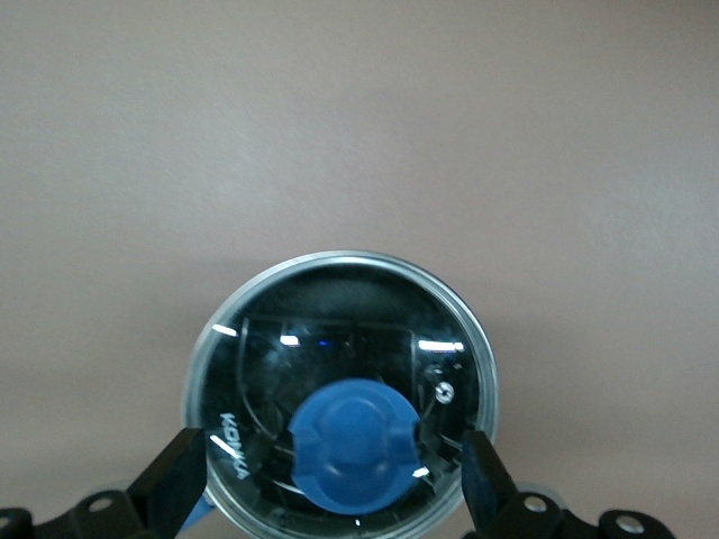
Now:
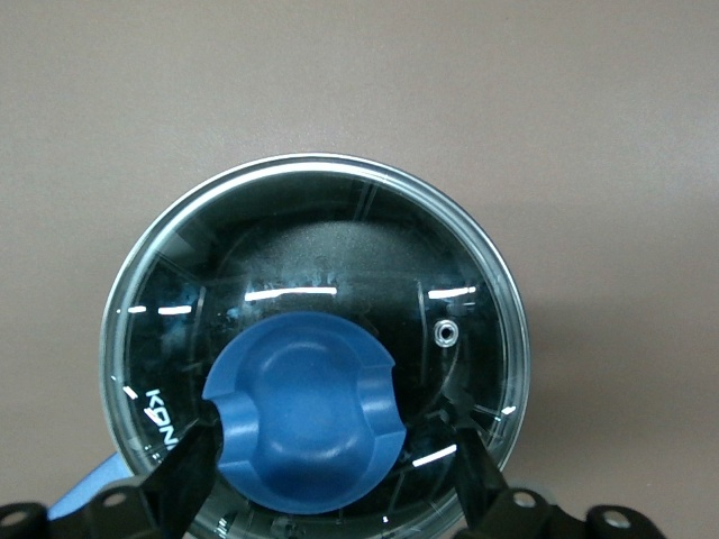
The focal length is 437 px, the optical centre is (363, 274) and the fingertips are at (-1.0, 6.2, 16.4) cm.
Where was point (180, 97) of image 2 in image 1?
[242, 163]
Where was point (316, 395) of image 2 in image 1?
[361, 434]
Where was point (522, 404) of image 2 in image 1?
[491, 434]
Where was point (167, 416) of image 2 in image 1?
[238, 434]
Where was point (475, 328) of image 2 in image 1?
[460, 382]
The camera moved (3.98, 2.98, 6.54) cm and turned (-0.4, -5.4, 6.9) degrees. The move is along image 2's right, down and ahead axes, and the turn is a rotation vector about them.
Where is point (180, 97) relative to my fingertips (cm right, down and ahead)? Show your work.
In image 1: (242, 163)
Lens distortion: small
Corrected for the turn = (242, 163) rotated by (0.4, 5.4, -6.9) degrees = (273, 175)
Disparity in x = 273 - 180 = 93 px
Pixels from centre = 273 - 363 = -90 px
Depth = (focal length × move right - pixels from centre × move ahead) / disparity = (437 × 3.98 - (-90) × 6.54) / 93 = (1739.26 - (-588.6)) / 93 = 2327.86 / 93 = 25.0 cm
Right of the camera ≈ -10.6 cm
Down from the camera ≈ -10.3 cm
From the fingertips = (right, down, depth) - fingertips = (-10.6, -10.3, 25.0) - (-1.0, 6.2, 16.4) = (-9.6, -16.5, 8.6) cm
Between the fingers? no
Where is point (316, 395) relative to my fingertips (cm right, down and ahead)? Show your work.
In image 1: (361, 434)
Lens distortion: small
Corrected for the turn = (361, 434) rotated by (0.4, 5.4, -6.9) degrees = (421, 428)
Disparity in x = 421 - 316 = 105 px
Pixels from centre = 421 - 363 = 58 px
Depth = (focal length × move right - pixels from centre × move ahead) / disparity = (437 × 3.98 - 58 × 6.54) / 105 = (1739.26 - 379.32) / 105 = 1359.94 / 105 = 13.0 cm
Right of the camera = (x - centre x) × depth / focal length = (316 - 363) × 13.0 / 437 = -1.4 cm
Down from the camera = (y - centre y) × depth / focal length = (395 - 274) × 13.0 / 437 = 3.6 cm
From the fingertips = (right, down, depth) - fingertips = (-1.4, 3.6, 13.0) - (-1.0, 6.2, 16.4) = (-0.4, -2.6, -3.4) cm
Between the fingers? no
